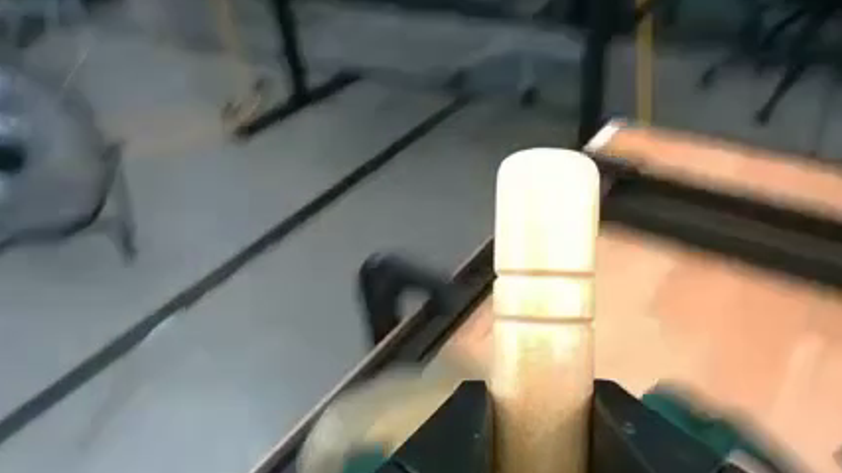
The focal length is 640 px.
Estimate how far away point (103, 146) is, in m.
1.85
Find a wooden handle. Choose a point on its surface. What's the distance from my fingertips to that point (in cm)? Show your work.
Where the fingertips would meet: at (534, 409), depth ≈ 11.0 cm
Wooden handle: at (551, 180), depth ≈ 9.9 cm
Forward = object depth - fingertip depth = 9.9 - 11.0 = -1.1 cm
Right of the fingertips ≈ 0.2 cm
Down from the fingertips ≈ -3.7 cm
Total distance = √(forward² + right² + down²) = √((-1.1)² + 0.2² + (-3.7)²) = 3.9 cm
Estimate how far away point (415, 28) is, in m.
3.54
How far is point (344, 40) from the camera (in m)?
3.43
